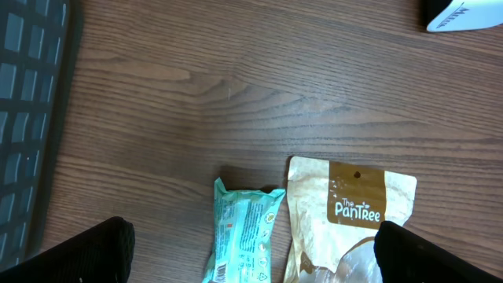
How far to the side of the end effector does the PanTree pouch near 344,196 lie?

10.0 cm to the right or so.

left/right distance from the fingertips to the green packet near 245,208

Best guess: 0.7 cm to the left.

Would the green packet near 245,208 remain out ahead of the end effector after it moves 9 cm forward?

yes

